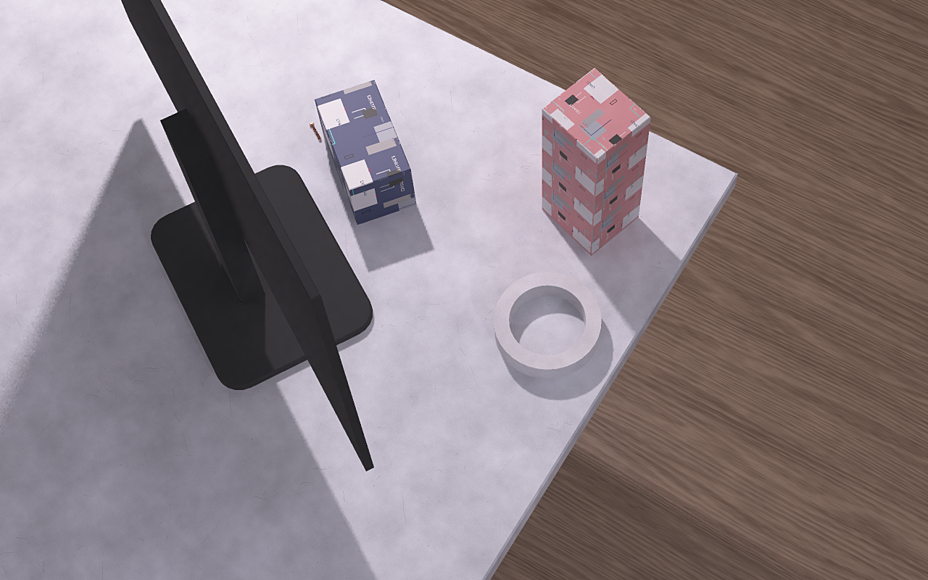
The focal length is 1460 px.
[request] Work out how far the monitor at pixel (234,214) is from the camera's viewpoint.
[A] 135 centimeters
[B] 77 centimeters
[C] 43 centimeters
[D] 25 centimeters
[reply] A
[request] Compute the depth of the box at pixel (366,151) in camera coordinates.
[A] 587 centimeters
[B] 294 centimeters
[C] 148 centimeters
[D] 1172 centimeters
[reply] C
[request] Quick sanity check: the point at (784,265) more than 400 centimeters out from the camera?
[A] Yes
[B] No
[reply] B
